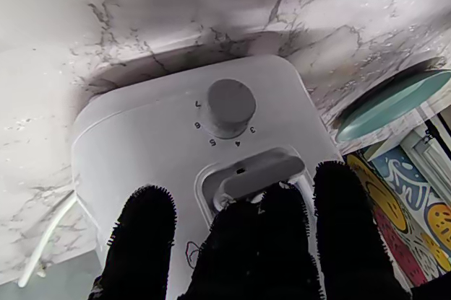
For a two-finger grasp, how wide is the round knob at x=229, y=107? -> ~23 millimeters
